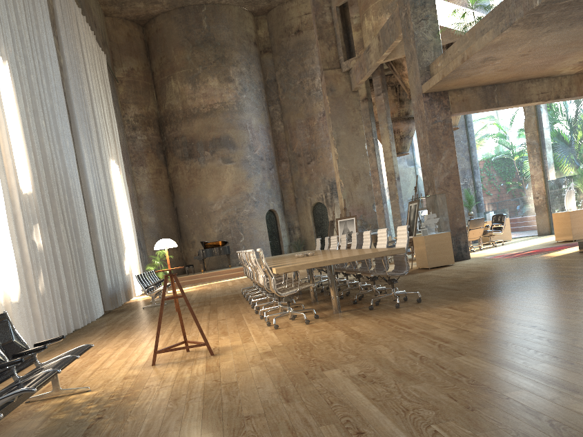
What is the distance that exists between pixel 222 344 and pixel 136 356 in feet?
3.40

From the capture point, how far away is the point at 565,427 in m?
2.70

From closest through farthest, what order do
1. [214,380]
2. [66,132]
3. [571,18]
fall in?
[214,380] < [571,18] < [66,132]

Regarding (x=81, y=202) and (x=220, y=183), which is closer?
(x=81, y=202)

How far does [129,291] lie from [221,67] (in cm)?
1257

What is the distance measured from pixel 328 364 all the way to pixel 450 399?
1625mm

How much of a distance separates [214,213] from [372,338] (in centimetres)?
2138

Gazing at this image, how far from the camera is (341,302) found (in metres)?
9.25

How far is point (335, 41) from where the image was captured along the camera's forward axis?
2107 centimetres

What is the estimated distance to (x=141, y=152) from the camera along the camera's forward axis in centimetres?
2684

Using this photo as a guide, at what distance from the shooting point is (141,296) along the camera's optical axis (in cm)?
2072

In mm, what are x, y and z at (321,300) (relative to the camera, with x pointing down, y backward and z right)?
(1364, -10028, 506)

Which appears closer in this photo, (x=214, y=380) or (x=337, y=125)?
(x=214, y=380)

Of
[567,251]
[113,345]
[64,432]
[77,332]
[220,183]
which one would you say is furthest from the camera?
[220,183]

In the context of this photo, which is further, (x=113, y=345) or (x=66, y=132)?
(x=66, y=132)

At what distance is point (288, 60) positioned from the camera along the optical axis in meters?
28.3

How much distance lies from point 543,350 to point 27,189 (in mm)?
8055

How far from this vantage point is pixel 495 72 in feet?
42.4

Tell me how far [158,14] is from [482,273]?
21611 mm

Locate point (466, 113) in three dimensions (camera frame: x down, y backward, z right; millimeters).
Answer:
(-2393, -14233, 4028)

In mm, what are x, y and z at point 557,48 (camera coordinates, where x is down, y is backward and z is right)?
(-3182, -11801, 5014)

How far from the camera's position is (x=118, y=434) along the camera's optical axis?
12.4ft

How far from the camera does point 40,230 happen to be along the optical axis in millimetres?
9787
